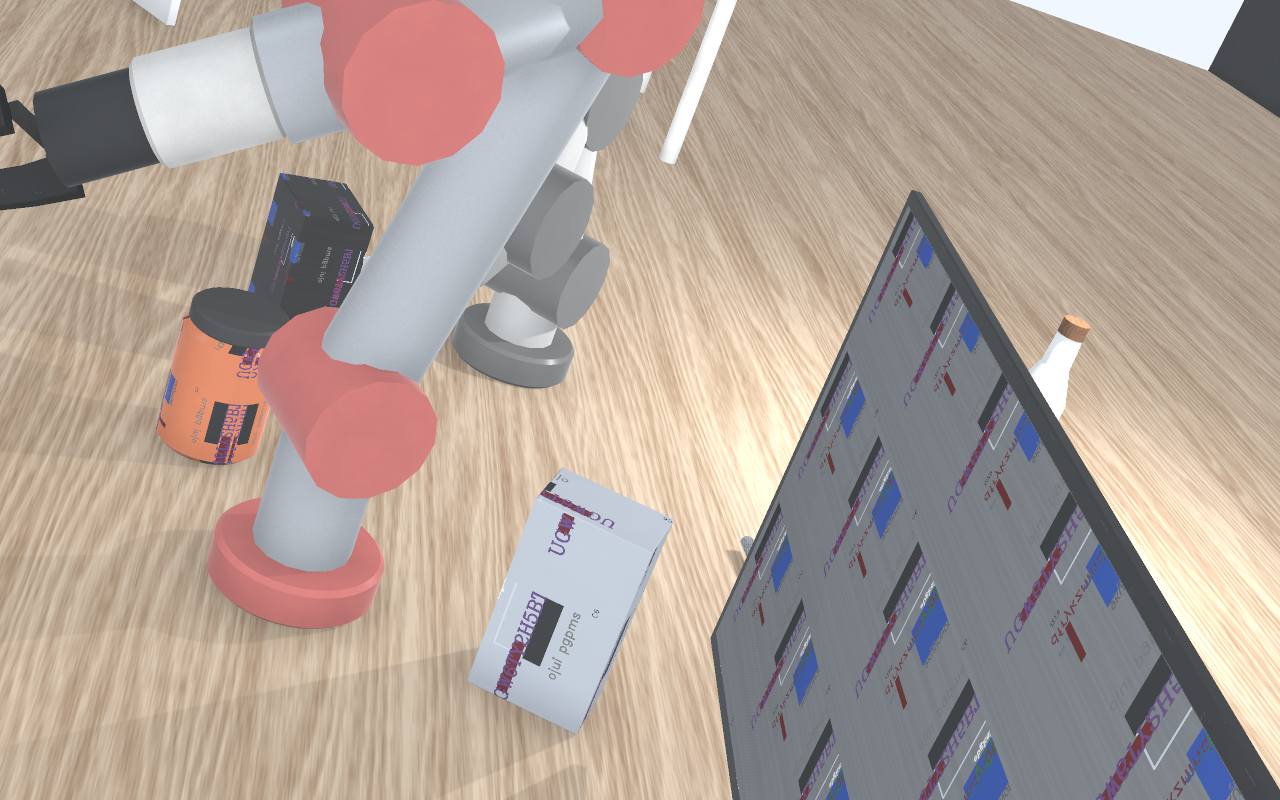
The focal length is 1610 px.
Input: Can u tell how long the box near (568, 599) is
Output: 0.18 m.
Input: i wonder if the box near (568, 599) is wider than 0.17 m
True or false?
Output: False.
Input: How far back from the lens is the box near (568, 599)?
Output: 1.14 m.
